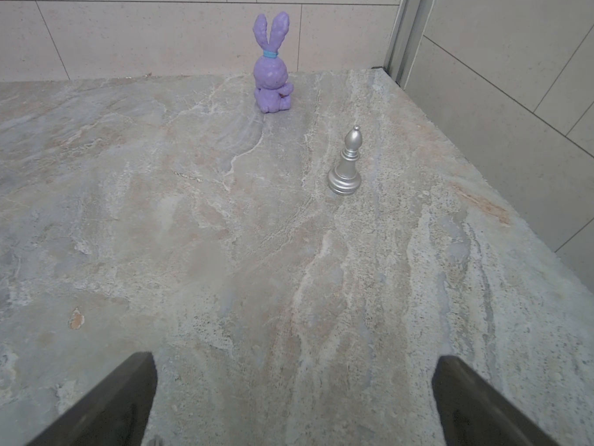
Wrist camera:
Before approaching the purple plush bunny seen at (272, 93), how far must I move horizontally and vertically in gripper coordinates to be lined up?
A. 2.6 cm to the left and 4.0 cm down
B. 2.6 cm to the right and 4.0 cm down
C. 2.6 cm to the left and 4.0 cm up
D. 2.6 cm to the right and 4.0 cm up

C

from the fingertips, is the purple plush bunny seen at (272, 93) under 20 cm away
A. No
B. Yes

A

